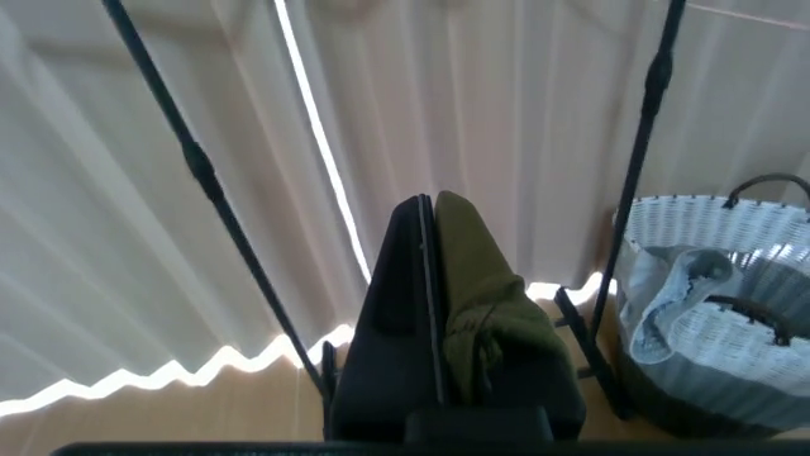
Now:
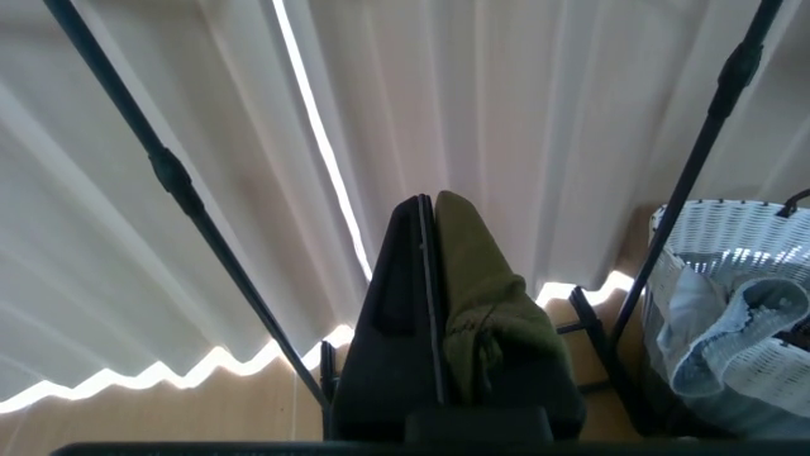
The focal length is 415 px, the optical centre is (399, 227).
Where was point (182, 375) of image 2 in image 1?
[193, 372]
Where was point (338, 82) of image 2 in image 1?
[336, 94]
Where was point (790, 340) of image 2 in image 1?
[728, 307]
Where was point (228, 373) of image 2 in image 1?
[236, 370]
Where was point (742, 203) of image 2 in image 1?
[692, 198]
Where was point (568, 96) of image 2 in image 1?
[533, 106]
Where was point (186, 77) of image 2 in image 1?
[211, 91]
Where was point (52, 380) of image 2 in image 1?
[72, 378]
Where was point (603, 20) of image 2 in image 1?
[556, 42]
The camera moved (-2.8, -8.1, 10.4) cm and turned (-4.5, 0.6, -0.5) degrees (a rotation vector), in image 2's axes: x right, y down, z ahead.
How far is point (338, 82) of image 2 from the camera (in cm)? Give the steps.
Same point in image 1: (336, 94)
Lens distortion: small
Corrected for the turn = (336, 94) rotated by (4.5, -0.6, 0.5) degrees = (331, 56)
Disparity in y = 56 - 82 = -26 px
Pixels from centre = 56 - 227 = -171 px
Depth = (focal length * move down - pixels from centre * move ahead) / disparity = (415 * (-8.1) - (-171) * 10.4) / (-26) = (-3361.5 - (-1778.4)) / (-26) = -1583.1 / (-26) = 60.9 cm
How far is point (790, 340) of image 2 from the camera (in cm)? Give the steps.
Same point in image 1: (728, 307)
Lens distortion: small
Corrected for the turn = (728, 307) rotated by (4.5, -0.6, 0.5) degrees = (717, 276)
Disparity in x = 717 - 790 = -73 px
Pixels from centre = 717 - 399 = 318 px
Depth = (focal length * move right - pixels from centre * move ahead) / disparity = (415 * (-2.8) - 318 * 10.4) / (-73) = (-1162 - 3307.2) / (-73) = -4469.2 / (-73) = 61.2 cm
